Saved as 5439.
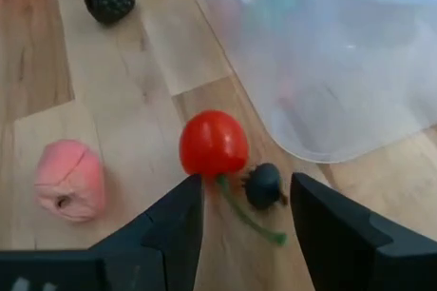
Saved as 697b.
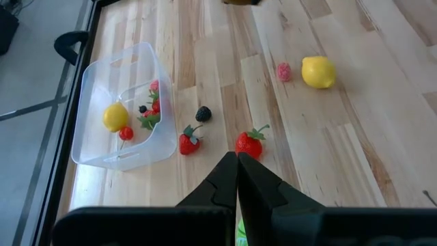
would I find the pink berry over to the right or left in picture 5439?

left

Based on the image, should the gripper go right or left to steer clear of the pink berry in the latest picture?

left

